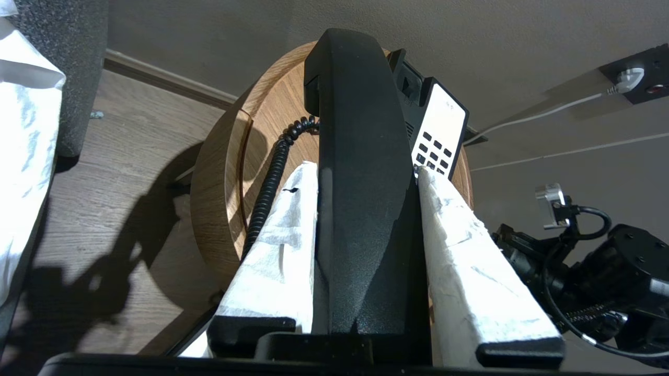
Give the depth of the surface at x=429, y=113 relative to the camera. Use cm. ~44.5 centimeters
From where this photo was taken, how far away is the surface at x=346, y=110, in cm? ~12.7 centimeters
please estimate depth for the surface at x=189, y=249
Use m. ~0.844 meters
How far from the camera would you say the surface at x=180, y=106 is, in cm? ~84.5 centimeters
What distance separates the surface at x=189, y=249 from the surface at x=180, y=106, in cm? ~35.4 centimeters
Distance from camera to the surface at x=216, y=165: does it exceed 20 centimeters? yes
